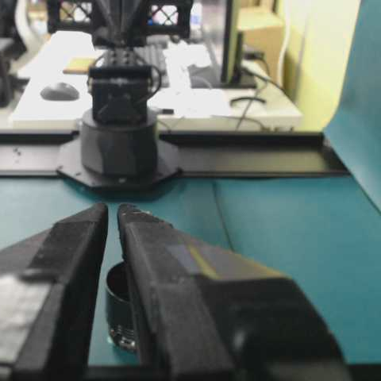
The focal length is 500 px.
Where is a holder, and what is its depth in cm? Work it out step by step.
Pixel: (123, 313)
Endpoints: (112, 266), (123, 348)
Span in the image = √((123 - 112)² + (348 - 266)²) = 83 px
Physical span ≈ 8.1 cm
Depth = focal length × physical span / span in the image = 500 × 8.1 / 83 = 48.8 cm
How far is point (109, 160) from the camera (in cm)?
77.1
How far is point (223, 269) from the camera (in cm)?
7.2
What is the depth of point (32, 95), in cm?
126.2
